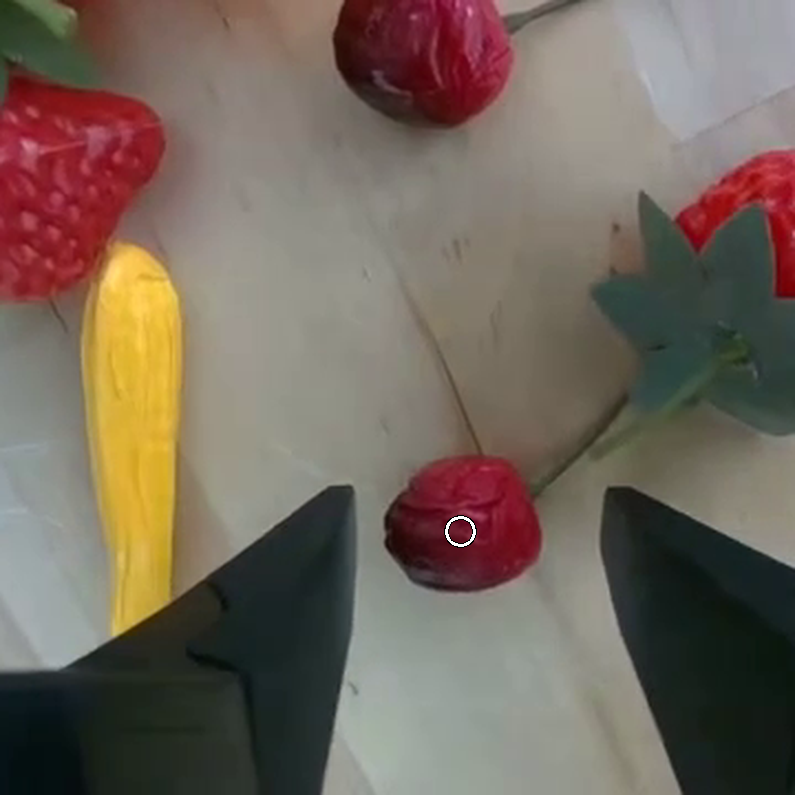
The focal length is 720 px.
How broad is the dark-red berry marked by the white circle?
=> about 0.022 m
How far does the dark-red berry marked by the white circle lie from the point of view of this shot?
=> about 0.098 m
